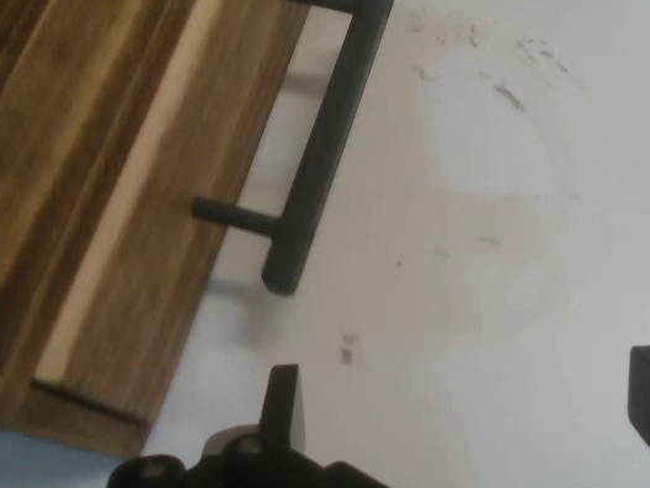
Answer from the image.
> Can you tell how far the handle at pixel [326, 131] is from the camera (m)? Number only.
0.342
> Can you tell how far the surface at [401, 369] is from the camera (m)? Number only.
0.364
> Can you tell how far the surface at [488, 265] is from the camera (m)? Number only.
0.379
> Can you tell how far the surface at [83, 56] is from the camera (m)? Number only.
0.285
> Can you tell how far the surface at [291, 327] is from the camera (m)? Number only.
0.378
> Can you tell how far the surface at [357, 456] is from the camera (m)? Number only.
0.351
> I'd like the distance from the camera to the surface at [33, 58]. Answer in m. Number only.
0.283
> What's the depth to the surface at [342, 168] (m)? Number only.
0.410
